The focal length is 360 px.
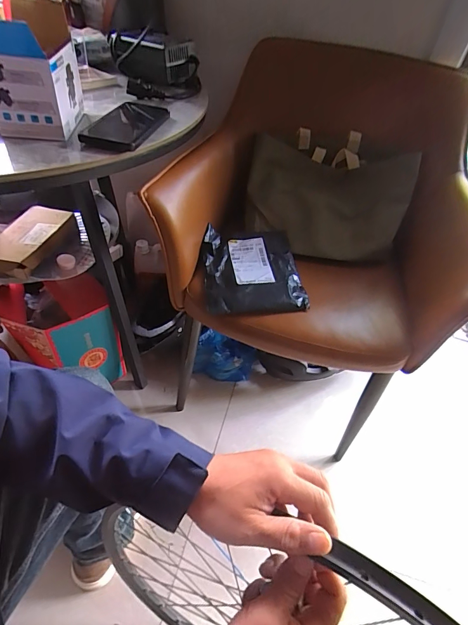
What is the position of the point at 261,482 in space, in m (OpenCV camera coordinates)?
(0.024, 0.148, 0.313)

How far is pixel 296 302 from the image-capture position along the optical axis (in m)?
0.675

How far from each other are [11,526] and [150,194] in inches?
19.08

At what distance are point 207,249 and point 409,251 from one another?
41.4cm

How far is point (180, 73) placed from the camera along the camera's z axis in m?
0.636

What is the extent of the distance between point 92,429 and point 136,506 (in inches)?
3.19

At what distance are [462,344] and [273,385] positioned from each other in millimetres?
687

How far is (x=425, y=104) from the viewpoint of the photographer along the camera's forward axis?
0.716 m

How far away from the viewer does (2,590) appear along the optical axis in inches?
14.49

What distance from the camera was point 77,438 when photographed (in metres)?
0.320

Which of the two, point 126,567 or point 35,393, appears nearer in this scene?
point 35,393

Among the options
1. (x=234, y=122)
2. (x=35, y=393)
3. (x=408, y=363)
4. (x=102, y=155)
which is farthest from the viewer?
(x=234, y=122)

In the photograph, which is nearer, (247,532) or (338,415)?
(247,532)

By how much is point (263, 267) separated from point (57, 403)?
0.482 metres

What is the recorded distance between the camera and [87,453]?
321mm

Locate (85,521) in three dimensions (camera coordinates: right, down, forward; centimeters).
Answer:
(-22.9, 32.2, 54.6)

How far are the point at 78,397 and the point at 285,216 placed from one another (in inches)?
23.06

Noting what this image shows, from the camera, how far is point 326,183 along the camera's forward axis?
0.791m

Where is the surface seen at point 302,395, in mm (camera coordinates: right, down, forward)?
(198, 243, 1056)

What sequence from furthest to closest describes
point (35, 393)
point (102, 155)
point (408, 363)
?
point (408, 363) → point (102, 155) → point (35, 393)

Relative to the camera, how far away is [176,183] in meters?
0.653

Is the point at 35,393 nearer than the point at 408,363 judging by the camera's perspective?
Yes

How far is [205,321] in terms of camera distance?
68.9 centimetres
